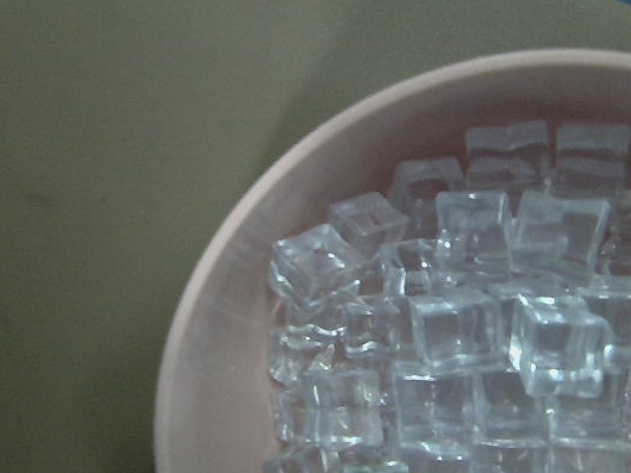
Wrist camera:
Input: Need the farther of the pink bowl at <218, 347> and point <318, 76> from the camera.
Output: point <318, 76>
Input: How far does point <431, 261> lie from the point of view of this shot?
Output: 0.172 meters
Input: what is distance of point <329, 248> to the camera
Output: 0.185 meters
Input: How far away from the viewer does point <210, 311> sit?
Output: 0.152 meters
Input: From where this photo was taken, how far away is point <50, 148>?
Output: 0.240 meters
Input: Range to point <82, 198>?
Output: 0.241 meters
